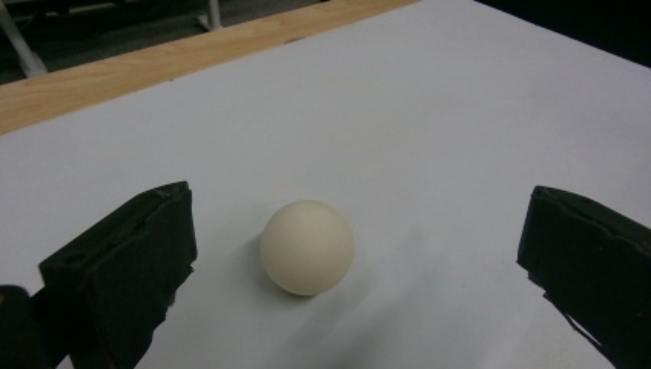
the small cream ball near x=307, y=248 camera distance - 0.127 meters
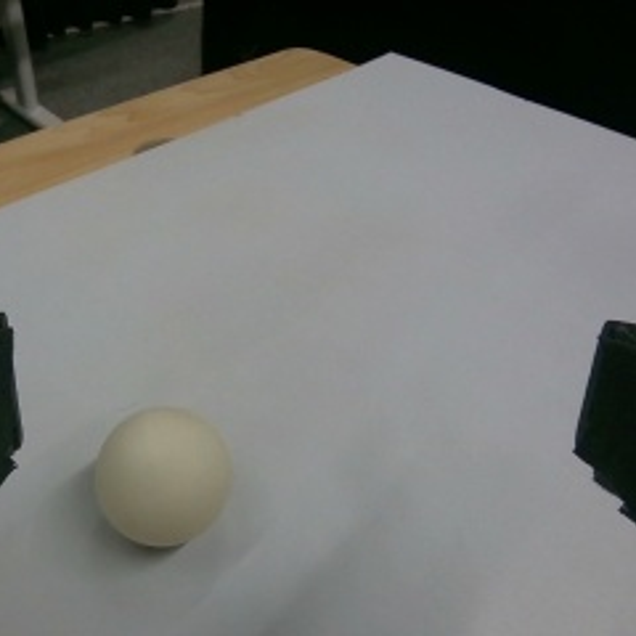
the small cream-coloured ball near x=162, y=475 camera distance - 0.155 meters
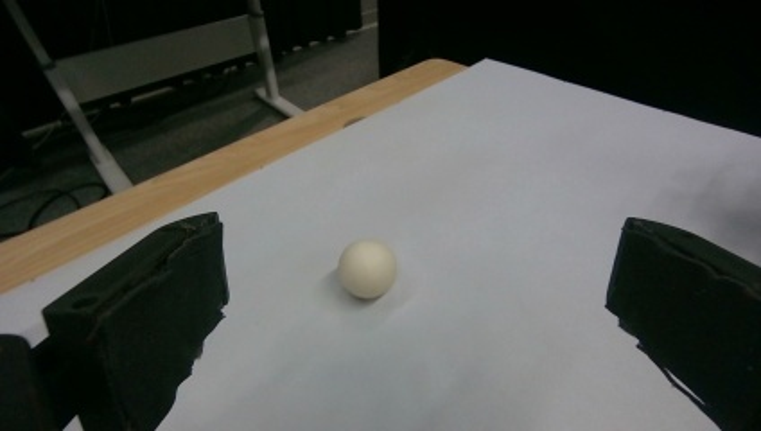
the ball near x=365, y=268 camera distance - 0.250 meters
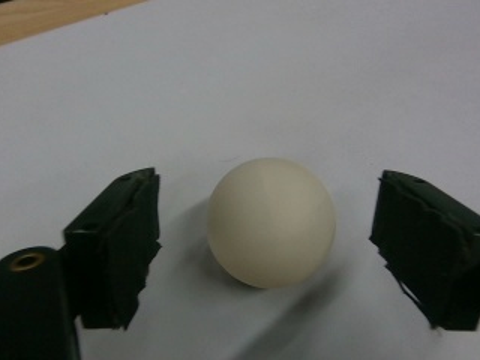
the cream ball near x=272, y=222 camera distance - 0.085 meters
